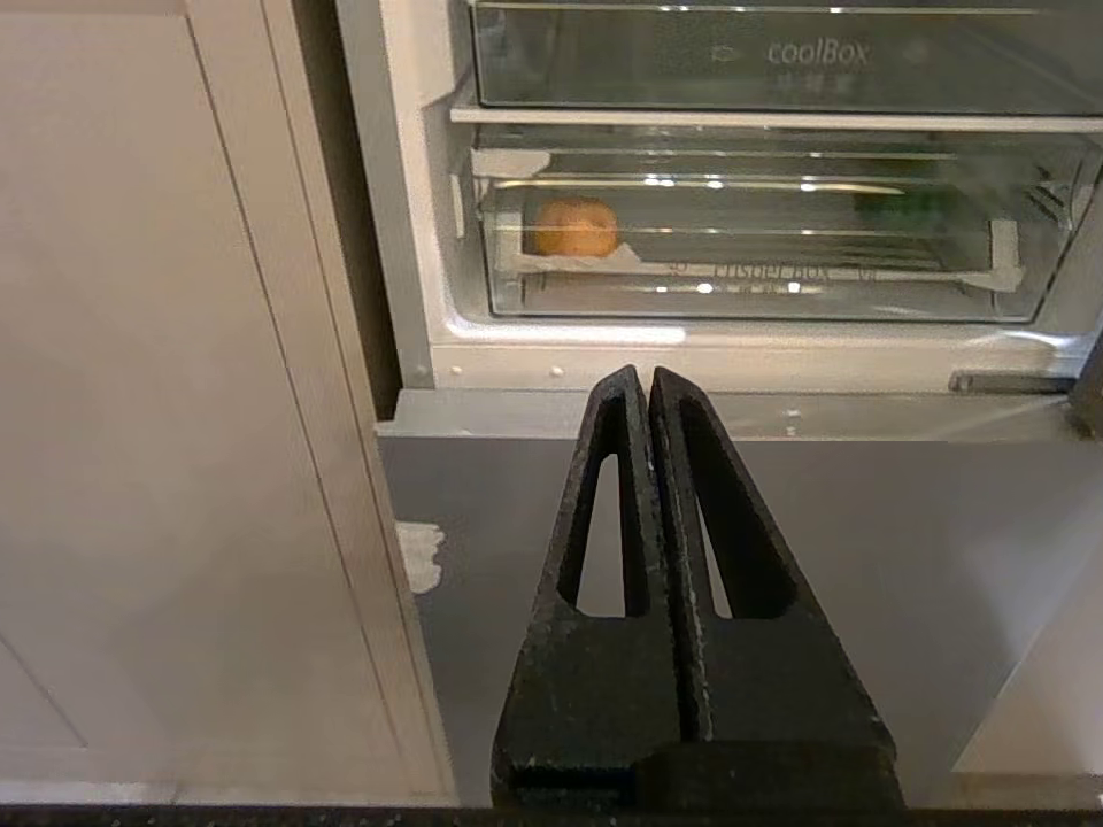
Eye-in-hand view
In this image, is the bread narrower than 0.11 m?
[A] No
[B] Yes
B
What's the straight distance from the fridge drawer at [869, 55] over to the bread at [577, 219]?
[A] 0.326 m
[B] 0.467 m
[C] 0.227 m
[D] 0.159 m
C
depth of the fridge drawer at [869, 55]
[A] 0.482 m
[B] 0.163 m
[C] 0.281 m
A
